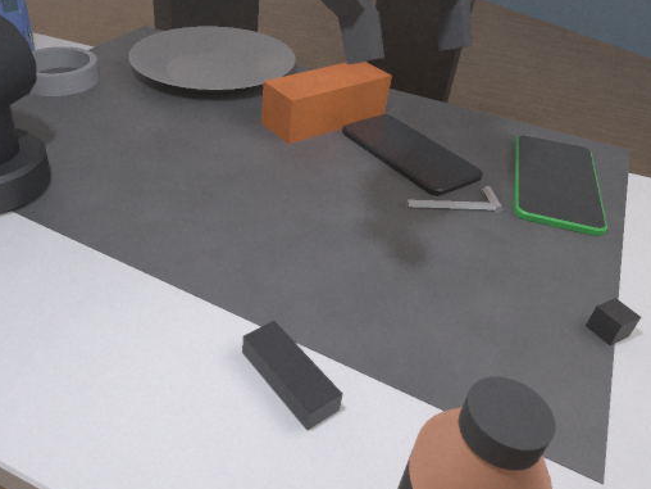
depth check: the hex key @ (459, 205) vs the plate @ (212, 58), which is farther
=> the plate
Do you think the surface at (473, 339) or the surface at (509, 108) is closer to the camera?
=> the surface at (473, 339)
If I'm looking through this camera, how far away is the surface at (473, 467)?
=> 219mm
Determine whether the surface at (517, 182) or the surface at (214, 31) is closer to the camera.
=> the surface at (517, 182)
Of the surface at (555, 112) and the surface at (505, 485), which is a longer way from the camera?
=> the surface at (555, 112)
